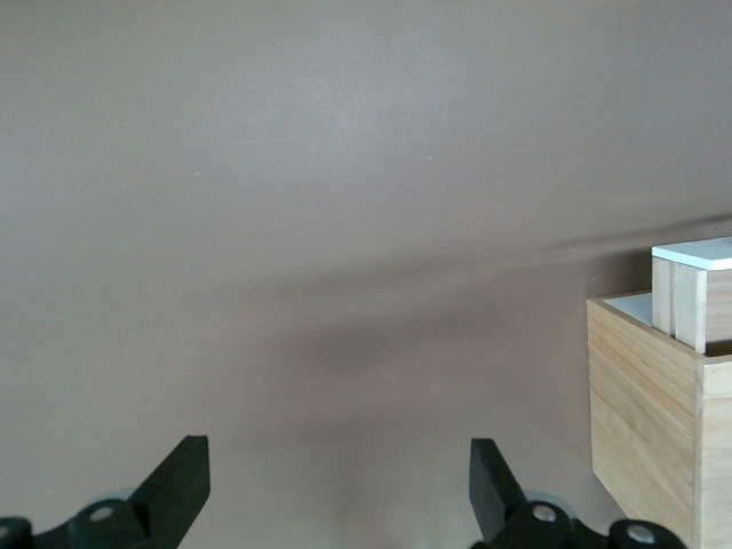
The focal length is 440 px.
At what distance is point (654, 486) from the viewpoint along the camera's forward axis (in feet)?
1.50

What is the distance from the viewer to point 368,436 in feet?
2.00

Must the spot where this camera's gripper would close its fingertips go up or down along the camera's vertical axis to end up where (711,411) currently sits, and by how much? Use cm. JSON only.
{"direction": "down", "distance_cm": 5.0}

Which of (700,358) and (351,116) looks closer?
(700,358)

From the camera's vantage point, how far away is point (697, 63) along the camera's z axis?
1.651 feet

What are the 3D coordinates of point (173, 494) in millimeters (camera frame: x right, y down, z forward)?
(-56, 61, 124)

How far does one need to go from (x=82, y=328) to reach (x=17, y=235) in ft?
0.45

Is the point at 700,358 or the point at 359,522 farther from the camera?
the point at 359,522

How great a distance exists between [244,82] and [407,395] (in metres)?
0.44

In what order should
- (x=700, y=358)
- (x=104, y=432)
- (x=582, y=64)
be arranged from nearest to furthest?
(x=700, y=358) → (x=582, y=64) → (x=104, y=432)

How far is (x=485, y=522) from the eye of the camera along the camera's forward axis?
0.13 metres

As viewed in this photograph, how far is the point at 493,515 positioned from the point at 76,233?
595 mm

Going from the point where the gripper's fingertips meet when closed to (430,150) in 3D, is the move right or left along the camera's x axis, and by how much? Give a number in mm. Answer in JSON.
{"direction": "right", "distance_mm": 83}

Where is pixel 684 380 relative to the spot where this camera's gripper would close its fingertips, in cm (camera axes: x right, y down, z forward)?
(30.0, 3.0, 23.9)

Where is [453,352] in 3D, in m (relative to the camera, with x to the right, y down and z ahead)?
(0.112, 0.098, 0.591)

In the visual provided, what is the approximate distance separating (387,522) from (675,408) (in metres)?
0.42

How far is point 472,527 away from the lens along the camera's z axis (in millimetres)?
644

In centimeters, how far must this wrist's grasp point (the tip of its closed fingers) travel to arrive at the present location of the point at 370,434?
47.0

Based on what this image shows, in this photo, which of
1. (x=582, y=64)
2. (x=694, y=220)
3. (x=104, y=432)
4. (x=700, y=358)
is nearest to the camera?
(x=700, y=358)

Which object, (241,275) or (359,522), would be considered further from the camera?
(359,522)

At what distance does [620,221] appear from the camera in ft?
1.79

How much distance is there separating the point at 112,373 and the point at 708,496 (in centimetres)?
67.5

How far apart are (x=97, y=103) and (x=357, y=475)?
0.58 m

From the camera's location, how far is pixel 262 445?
1.992ft

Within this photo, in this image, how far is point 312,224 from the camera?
1.786ft

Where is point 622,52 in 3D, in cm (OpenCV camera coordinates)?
(28.8, -25.9, 50.0)

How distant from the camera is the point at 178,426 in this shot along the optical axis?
0.60 meters
